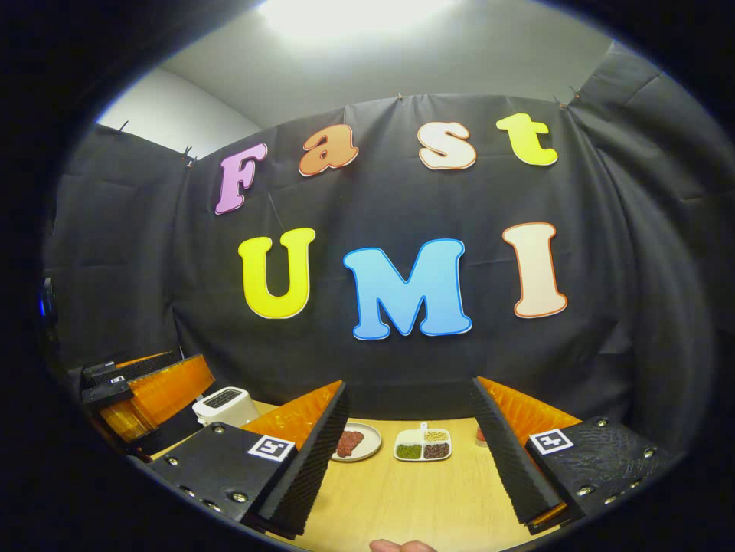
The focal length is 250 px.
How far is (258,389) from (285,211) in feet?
2.490

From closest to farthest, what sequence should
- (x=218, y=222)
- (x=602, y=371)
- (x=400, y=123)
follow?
1. (x=602, y=371)
2. (x=400, y=123)
3. (x=218, y=222)

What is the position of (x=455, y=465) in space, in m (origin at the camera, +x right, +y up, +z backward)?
(0.196, -0.542, -0.409)

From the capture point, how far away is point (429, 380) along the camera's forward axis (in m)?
0.660

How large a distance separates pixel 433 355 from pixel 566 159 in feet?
3.084

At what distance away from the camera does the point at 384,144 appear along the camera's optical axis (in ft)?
2.506

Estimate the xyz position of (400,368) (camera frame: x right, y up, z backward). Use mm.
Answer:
(93, -314, -686)

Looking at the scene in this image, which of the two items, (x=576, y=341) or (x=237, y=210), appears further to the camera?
(x=237, y=210)

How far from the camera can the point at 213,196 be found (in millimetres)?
881

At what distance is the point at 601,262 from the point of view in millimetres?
518

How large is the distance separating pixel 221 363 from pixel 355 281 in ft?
2.227

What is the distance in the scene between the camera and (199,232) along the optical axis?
85.8 cm

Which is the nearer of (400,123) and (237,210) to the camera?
(400,123)

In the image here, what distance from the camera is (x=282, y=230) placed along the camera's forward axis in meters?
0.832

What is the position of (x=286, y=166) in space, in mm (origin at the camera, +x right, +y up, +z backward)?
(-335, 486, -854)

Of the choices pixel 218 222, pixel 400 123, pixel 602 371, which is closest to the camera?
pixel 602 371

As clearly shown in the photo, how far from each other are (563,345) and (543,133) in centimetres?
90.9

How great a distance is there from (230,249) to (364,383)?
740 millimetres

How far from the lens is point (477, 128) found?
2.286 feet

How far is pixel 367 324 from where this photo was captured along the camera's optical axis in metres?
0.719

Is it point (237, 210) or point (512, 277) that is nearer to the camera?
point (512, 277)

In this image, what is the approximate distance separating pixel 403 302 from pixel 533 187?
60.6 centimetres

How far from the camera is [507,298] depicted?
2.012ft
